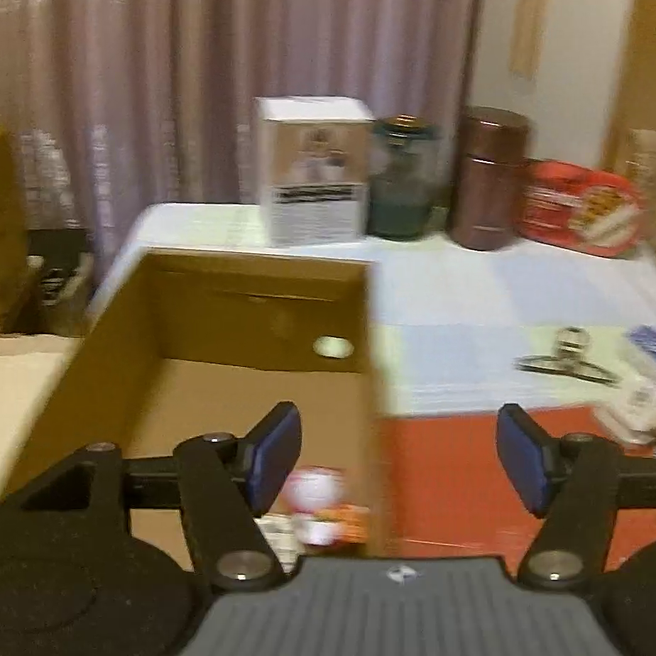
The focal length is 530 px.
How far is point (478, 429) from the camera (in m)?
0.482
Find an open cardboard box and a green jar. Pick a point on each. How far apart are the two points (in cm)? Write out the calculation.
Open cardboard box: at (245, 318), depth: about 48.1 cm
Green jar: at (405, 176), depth: about 73.0 cm
Offset across the image: about 23.6 cm
Depth offset = 73.0 - 48.1 = 24.9 cm
Straight-line distance = sqrt(offset across the image^2 + depth offset^2) = sqrt(23.6^2 + 24.9^2) = 34.3 cm
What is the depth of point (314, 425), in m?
0.462
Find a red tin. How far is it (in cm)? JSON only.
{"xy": [582, 211], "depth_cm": 78.9}
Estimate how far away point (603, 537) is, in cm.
6.5
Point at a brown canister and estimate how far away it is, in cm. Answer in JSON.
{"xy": [493, 183], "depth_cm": 73.4}
